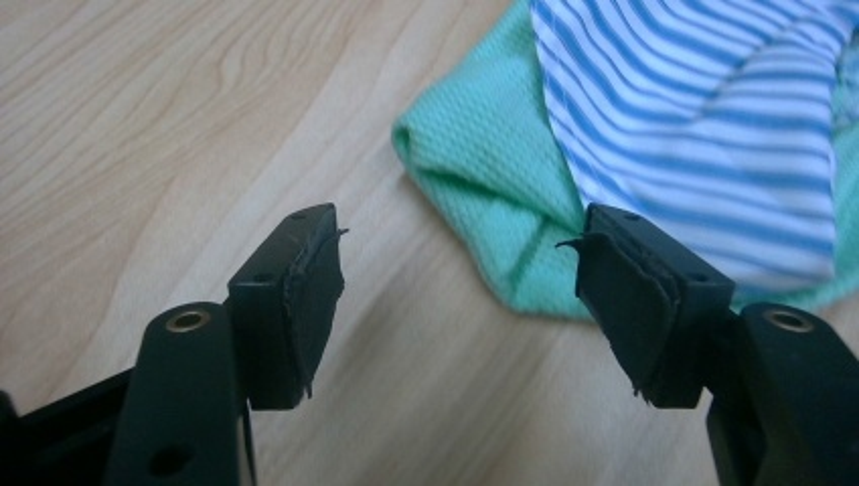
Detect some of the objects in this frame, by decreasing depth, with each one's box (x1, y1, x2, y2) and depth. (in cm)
- blue white striped cloth: [531, 0, 859, 296], 13.2 cm
- green cloth: [393, 0, 859, 318], 12.1 cm

